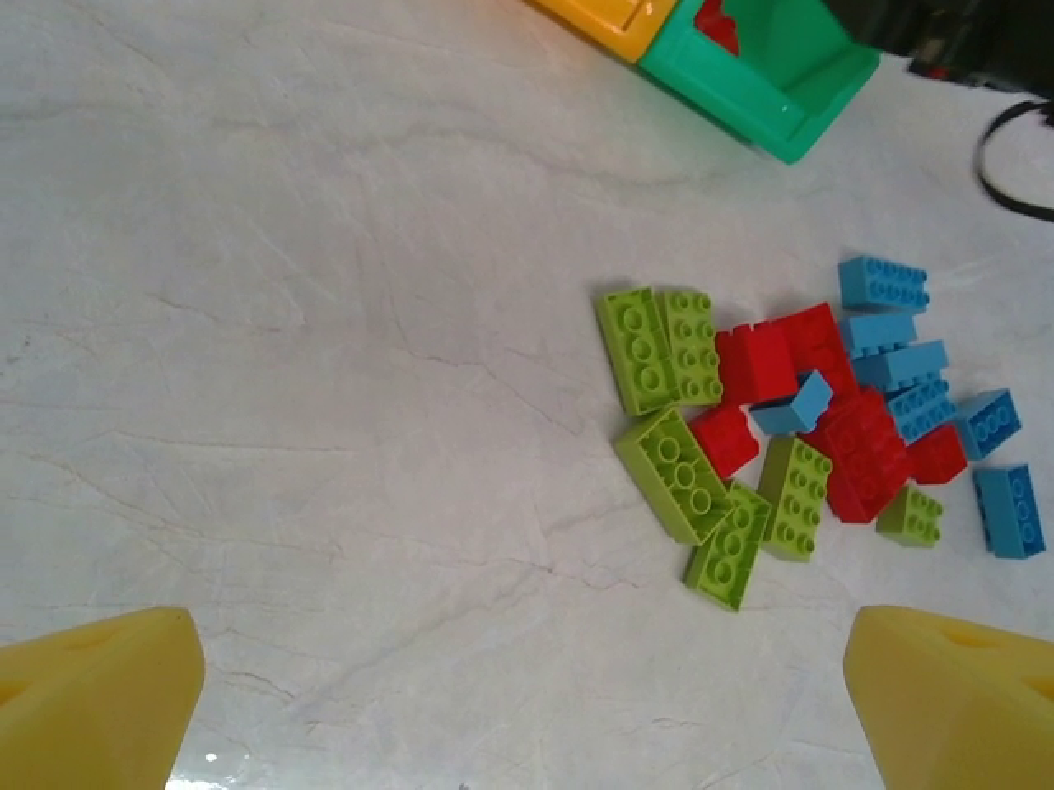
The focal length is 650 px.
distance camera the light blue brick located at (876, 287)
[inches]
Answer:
The range from the camera to the light blue brick located at (876, 287) is 16.4 inches.
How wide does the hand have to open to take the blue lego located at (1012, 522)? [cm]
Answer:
In reality, the blue lego located at (1012, 522) is 3.8 centimeters wide.
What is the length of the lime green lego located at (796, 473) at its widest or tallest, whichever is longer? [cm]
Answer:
Measured end to end, the lime green lego located at (796, 473) is approximately 6.6 centimeters.
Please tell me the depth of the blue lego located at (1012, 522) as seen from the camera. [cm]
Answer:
Relative to the camera, the blue lego located at (1012, 522) sits at a depth of 45.0 centimeters.
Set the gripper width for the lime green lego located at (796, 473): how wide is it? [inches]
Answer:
To grasp the lime green lego located at (796, 473), the gripper must open about 1.4 inches.
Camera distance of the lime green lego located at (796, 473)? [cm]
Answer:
The lime green lego located at (796, 473) lies at roughly 36.0 centimeters from the camera.
